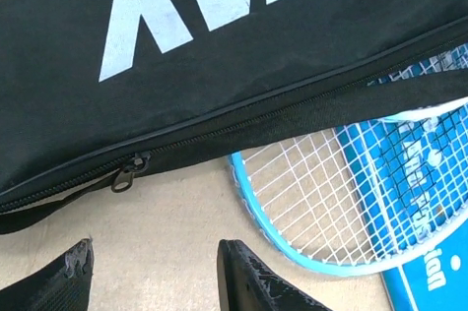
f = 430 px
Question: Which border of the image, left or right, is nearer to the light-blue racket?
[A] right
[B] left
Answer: A

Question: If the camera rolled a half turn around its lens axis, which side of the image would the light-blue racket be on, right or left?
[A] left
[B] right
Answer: A

